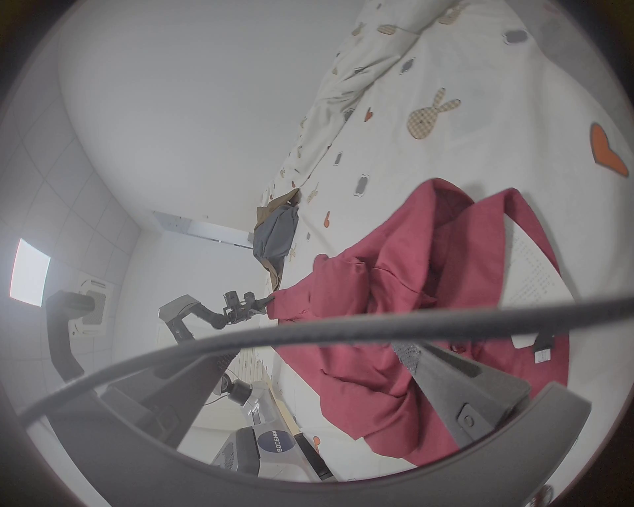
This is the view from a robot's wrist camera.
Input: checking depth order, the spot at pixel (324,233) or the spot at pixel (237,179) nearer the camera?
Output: the spot at pixel (324,233)
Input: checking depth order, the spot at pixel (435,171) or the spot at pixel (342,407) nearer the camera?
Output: the spot at pixel (342,407)
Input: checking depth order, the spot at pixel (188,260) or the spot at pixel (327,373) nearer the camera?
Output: the spot at pixel (327,373)
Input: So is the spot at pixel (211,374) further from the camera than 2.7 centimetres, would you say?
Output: yes
